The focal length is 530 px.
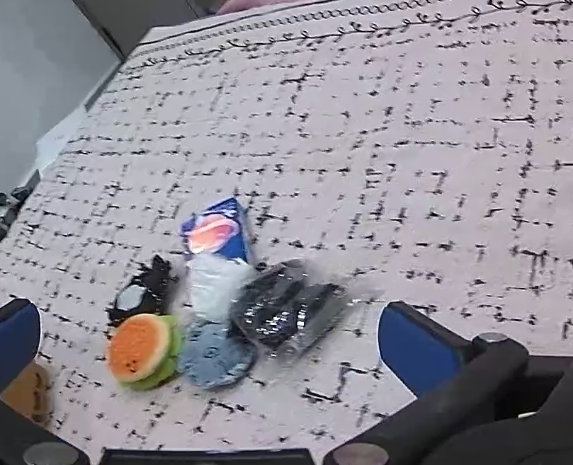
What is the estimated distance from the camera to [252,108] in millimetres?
494

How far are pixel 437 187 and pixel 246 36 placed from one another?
1.054 feet

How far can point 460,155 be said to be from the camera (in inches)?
13.84

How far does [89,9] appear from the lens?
1.546 metres

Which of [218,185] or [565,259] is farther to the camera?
[218,185]

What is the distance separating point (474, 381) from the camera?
3.16 inches

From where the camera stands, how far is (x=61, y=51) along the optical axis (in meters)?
1.520

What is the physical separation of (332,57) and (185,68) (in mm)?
197

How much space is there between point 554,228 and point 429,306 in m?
0.088

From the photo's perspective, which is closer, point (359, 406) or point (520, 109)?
point (359, 406)

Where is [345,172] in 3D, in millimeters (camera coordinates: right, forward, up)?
(45, 397, 45)

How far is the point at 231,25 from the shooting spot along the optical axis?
59.7 cm

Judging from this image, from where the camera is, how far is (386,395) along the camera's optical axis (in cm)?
27.8

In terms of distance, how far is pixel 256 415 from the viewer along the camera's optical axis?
30.5cm

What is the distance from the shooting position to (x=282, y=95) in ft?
1.586

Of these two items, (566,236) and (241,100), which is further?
(241,100)

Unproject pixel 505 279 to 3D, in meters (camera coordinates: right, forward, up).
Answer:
(0.126, 0.286, -0.029)

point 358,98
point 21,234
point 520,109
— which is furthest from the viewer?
point 21,234

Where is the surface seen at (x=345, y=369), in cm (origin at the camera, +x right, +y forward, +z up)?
(3.5, 29.8, -7.9)

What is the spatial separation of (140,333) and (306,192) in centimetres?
16.2

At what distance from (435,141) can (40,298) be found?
15.41 inches

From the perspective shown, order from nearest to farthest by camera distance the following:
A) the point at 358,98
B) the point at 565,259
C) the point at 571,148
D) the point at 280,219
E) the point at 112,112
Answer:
the point at 565,259 → the point at 571,148 → the point at 280,219 → the point at 358,98 → the point at 112,112

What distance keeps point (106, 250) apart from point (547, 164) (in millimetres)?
384
